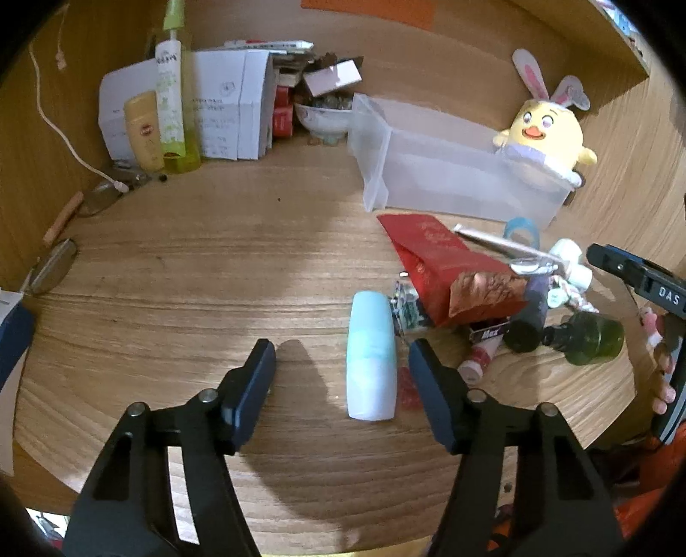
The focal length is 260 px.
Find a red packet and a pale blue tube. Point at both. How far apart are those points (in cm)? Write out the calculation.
Red packet: pixel (441, 266), depth ≈ 12.9 cm
Pale blue tube: pixel (370, 360), depth ≈ 11.6 cm
Offset across the image ≈ 5.8 cm
Depth offset = 12.9 - 11.6 = 1.3 cm
Straight-line distance = sqrt(offset across the image^2 + depth offset^2) = sqrt(5.8^2 + 1.3^2) = 5.9 cm
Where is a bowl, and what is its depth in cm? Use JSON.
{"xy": [325, 120], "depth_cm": 30.1}
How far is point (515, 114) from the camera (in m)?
0.374
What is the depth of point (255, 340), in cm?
13.3
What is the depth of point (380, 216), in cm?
21.7
